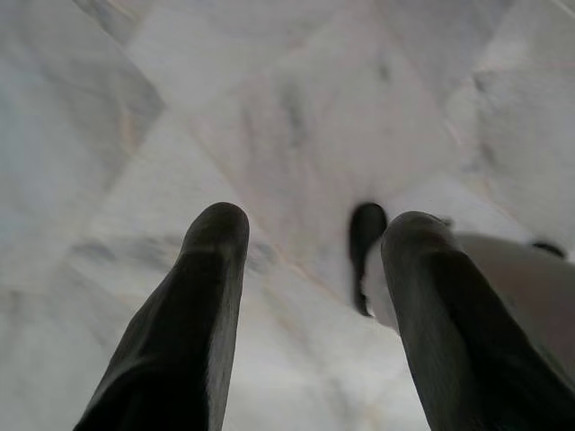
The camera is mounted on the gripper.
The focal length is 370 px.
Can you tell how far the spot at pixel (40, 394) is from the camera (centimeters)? 80.3 cm
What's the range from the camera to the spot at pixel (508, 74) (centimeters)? 61.1 cm
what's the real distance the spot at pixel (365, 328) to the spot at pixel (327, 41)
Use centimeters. 50.4 cm
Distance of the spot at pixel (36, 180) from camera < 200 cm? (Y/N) Y
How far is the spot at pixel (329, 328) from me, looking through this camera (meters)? 0.649 m
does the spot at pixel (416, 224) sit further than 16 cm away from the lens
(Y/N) N
